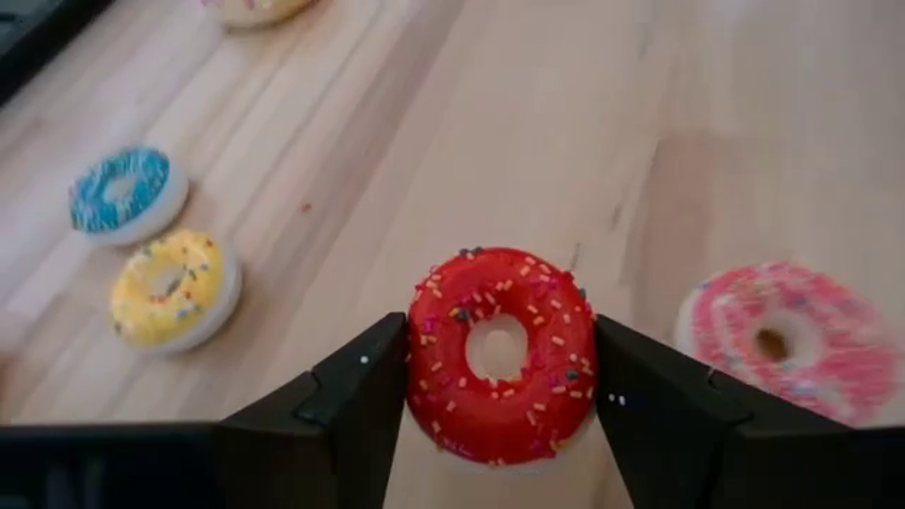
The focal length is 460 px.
What's the camera depth reading for the small red-iced donut near (x=501, y=422)?
a: 23 mm
b: 83 mm
c: 44 mm
d: 155 mm
b

The small red-iced donut near (x=501, y=422) — how wide is it in reality?
a: 36 mm
b: 18 mm
a

